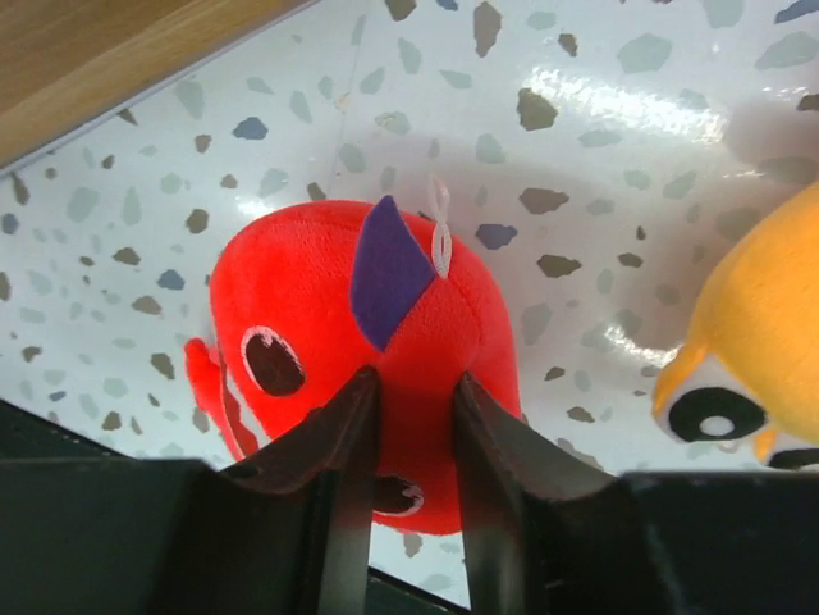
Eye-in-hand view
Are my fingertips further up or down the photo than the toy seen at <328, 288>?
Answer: down
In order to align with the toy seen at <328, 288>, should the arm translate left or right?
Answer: left
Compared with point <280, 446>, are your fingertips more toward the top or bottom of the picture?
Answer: top
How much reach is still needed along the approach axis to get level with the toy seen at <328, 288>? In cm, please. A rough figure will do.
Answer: 2
